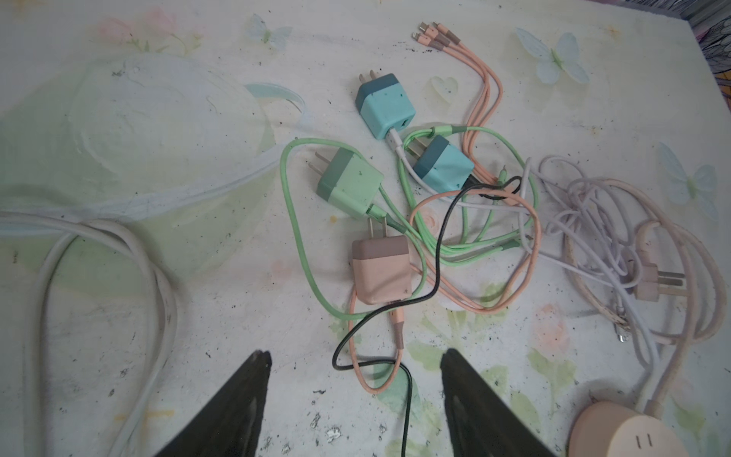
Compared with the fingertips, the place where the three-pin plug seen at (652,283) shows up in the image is higher.
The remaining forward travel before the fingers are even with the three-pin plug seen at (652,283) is 133 mm.
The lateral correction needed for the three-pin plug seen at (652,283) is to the right.
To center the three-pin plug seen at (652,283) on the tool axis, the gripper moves 292 mm right and 76 mm down.
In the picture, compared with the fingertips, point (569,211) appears higher.
